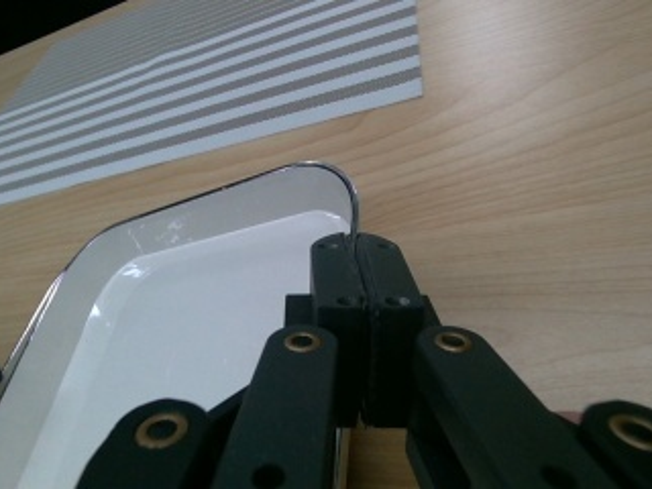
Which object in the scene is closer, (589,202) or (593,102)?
(589,202)

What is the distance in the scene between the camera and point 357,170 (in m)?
0.211

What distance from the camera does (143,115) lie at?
330 millimetres

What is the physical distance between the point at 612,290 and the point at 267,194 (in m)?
0.132

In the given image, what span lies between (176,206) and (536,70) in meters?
0.178

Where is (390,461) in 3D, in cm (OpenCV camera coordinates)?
(1.9, 6.5, 13.2)

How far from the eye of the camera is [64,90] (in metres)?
0.427

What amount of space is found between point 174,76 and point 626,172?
1.041 feet

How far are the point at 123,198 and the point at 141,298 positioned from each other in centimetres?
9.4

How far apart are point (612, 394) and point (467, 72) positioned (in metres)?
0.163

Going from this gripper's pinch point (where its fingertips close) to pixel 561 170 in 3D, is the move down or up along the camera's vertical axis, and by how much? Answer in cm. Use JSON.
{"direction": "up", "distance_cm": 3.5}

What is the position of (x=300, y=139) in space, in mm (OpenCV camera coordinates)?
(-14, -57, 241)

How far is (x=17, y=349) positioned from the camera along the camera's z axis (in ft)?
0.590

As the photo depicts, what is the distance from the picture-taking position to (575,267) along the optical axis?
0.147 m

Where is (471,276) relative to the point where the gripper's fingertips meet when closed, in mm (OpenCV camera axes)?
(46, 5, 46)

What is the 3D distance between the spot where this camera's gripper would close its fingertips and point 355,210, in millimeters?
47

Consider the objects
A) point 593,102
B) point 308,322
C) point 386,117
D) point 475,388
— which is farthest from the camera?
point 386,117

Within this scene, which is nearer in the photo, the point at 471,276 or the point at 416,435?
the point at 416,435

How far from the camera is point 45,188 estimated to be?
0.319 metres

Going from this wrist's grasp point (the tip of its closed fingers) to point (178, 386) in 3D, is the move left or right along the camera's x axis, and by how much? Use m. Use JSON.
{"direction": "left", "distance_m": 0.063}

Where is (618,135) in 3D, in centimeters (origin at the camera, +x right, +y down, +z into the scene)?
(11.1, -4.2, 17.0)

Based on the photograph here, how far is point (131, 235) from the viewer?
213 mm

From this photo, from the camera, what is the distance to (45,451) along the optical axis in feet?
0.565

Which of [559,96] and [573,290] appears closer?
[573,290]

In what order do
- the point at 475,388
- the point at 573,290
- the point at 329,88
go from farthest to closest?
the point at 329,88, the point at 573,290, the point at 475,388

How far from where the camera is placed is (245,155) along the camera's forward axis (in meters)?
0.250

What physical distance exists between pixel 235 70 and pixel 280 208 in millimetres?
168
